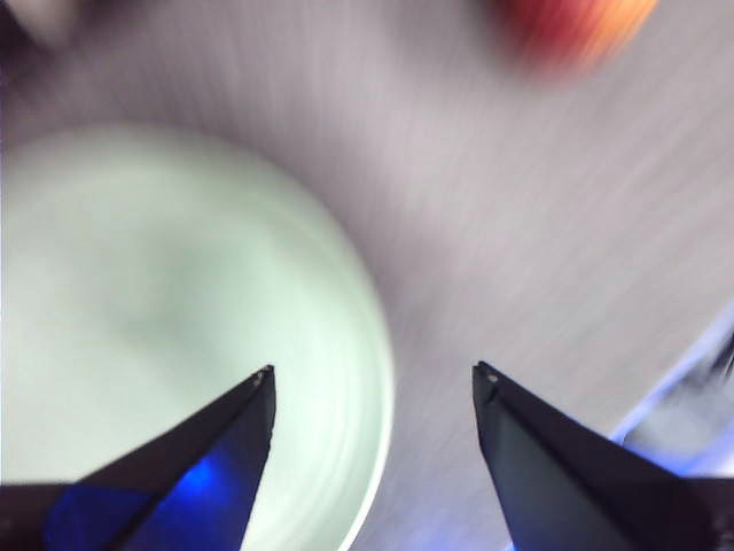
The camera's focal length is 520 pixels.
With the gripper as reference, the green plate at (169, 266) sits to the left.
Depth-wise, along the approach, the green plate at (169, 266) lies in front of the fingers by 0.099 m.
